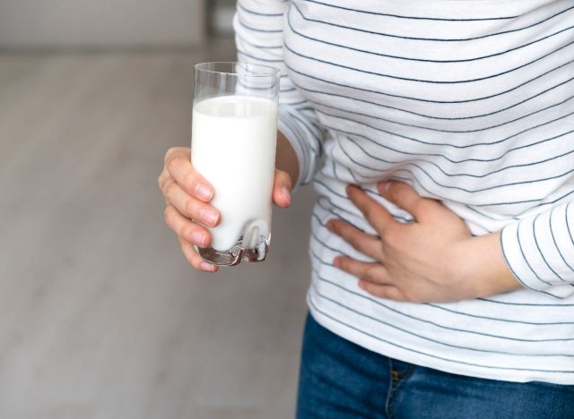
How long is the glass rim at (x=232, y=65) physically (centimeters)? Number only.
6.4
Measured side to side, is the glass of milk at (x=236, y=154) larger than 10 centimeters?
No
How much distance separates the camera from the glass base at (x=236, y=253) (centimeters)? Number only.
94.7
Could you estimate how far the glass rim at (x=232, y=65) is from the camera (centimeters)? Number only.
94.3
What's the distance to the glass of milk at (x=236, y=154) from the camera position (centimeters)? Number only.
89.8
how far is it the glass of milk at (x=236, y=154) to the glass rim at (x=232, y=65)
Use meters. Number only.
0.083
